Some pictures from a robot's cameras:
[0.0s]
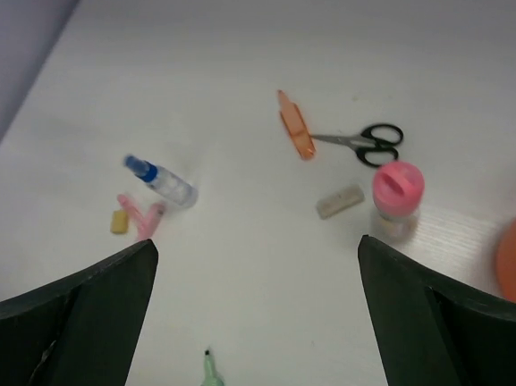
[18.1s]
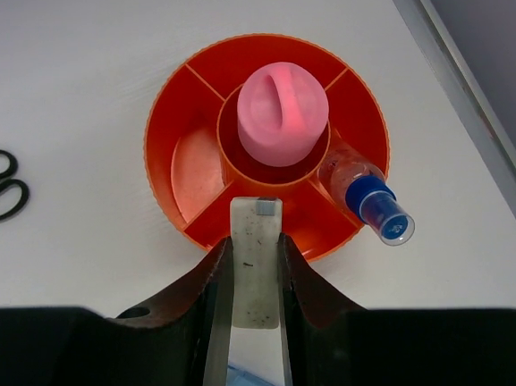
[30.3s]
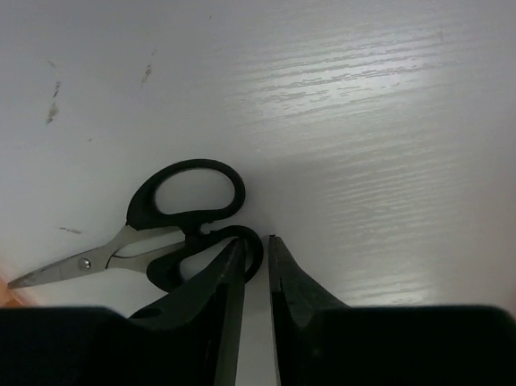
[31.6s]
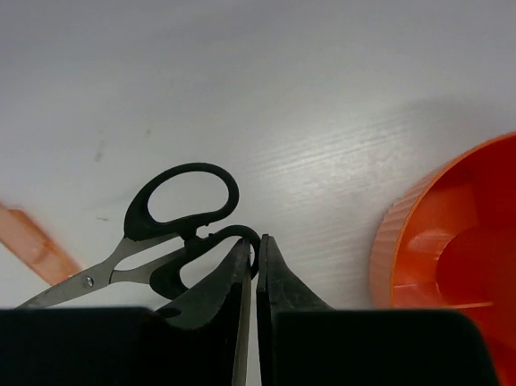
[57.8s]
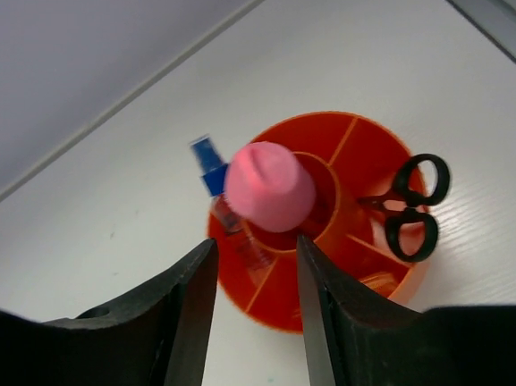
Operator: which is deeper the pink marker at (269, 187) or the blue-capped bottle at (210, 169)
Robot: Between the pink marker at (269, 187) and the blue-capped bottle at (210, 169), the object deeper in the scene is the blue-capped bottle.
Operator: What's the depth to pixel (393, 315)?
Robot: In this image, the depth of pixel (393, 315) is roughly 0.067 metres.
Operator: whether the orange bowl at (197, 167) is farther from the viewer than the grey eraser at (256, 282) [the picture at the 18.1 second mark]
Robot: yes
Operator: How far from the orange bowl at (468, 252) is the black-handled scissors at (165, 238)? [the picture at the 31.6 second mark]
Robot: The direct distance between the black-handled scissors at (165, 238) and the orange bowl at (468, 252) works out to 0.154 metres.
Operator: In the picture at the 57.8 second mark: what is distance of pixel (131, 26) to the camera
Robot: From the look of it, pixel (131, 26) is 0.465 metres from the camera.
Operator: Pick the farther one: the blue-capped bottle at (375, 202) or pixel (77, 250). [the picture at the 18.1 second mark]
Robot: Between pixel (77, 250) and the blue-capped bottle at (375, 202), the one that lies farther from the camera is pixel (77, 250).
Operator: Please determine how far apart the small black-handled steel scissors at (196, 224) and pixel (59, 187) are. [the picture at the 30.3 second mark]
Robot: Measured point to point, the small black-handled steel scissors at (196, 224) and pixel (59, 187) are 0.061 metres apart.
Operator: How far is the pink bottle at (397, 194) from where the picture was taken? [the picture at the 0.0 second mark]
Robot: The camera is separated from the pink bottle at (397, 194) by 0.278 metres.
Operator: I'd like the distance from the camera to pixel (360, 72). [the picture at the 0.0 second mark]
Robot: Pixel (360, 72) lies at roughly 0.466 metres from the camera.
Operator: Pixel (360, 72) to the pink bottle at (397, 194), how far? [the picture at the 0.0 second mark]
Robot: Pixel (360, 72) and the pink bottle at (397, 194) sit about 0.248 metres from each other.
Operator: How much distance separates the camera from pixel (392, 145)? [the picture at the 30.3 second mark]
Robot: The estimated depth of pixel (392, 145) from the camera is 0.139 metres.
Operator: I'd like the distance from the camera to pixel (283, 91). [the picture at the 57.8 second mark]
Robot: From where the picture was taken, pixel (283, 91) is about 0.387 metres away.
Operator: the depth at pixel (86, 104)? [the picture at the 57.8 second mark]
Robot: Relative to the camera, pixel (86, 104) sits at a depth of 0.534 metres.
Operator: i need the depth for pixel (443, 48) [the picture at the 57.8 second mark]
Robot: Pixel (443, 48) is at a depth of 0.318 metres.
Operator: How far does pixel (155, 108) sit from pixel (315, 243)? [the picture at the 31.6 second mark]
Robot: Measured in 3D, the distance from pixel (315, 243) to pixel (155, 108) is 0.162 metres.
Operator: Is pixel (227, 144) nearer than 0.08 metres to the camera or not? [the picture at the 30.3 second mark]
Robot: no
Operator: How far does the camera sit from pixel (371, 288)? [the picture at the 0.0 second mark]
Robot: Pixel (371, 288) is at a depth of 0.131 metres.
